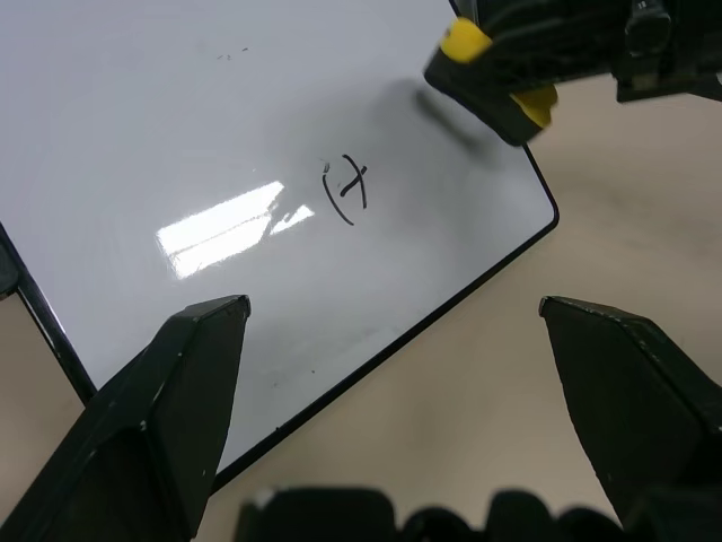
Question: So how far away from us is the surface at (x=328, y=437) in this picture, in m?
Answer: 0.175 meters

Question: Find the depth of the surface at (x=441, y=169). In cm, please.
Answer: 23.0 centimeters

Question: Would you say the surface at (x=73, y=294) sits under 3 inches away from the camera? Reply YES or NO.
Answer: NO

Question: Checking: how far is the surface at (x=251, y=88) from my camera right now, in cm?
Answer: 18.3 centimeters

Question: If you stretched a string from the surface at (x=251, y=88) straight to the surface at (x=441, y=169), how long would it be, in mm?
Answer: 101 millimeters

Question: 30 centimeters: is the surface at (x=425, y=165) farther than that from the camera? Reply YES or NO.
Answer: NO

